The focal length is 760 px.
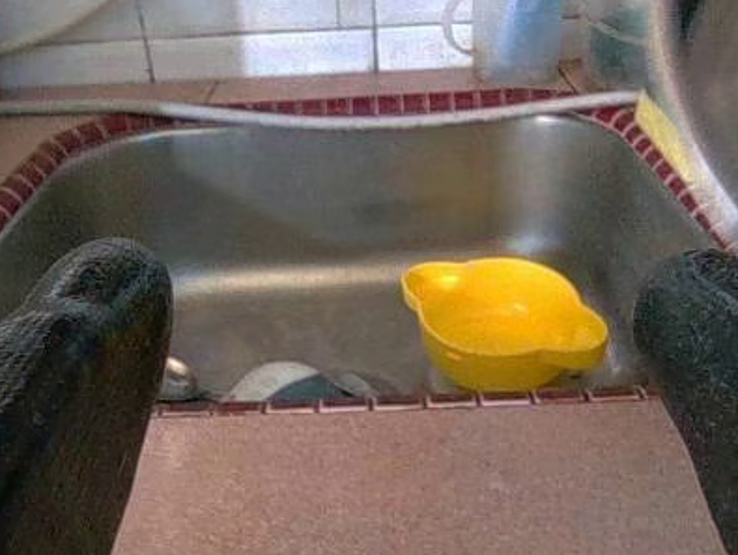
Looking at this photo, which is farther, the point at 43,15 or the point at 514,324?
the point at 43,15

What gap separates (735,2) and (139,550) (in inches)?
8.55

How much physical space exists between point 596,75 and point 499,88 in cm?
7.2

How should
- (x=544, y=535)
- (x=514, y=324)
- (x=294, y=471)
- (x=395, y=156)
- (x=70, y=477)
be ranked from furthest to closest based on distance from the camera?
(x=395, y=156) > (x=514, y=324) > (x=294, y=471) > (x=544, y=535) > (x=70, y=477)

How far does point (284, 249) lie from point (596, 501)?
40.0 centimetres

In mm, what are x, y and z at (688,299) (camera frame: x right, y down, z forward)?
(38, 3, 92)

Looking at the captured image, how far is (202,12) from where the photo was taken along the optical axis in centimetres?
58.5

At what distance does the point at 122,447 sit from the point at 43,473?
0.067 ft

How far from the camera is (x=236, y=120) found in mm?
541

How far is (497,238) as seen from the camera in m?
0.588

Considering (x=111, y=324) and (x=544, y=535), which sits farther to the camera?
(x=544, y=535)

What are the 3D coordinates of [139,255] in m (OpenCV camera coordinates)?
(-0.030, -0.003, 0.097)

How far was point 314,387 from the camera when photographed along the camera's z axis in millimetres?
425

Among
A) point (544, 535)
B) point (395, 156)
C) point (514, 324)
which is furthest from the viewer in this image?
point (395, 156)

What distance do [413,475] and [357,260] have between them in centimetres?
36.7

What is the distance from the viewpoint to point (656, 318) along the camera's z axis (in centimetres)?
9.9

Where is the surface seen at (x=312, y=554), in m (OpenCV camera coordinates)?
(-0.016, 0.079, 0.221)

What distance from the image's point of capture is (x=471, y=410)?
268mm

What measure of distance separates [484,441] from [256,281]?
0.371 metres

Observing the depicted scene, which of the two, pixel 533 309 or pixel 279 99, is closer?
pixel 533 309

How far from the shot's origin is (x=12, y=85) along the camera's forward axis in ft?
1.996

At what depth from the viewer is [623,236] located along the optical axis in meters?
0.496

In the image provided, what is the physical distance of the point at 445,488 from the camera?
239 mm
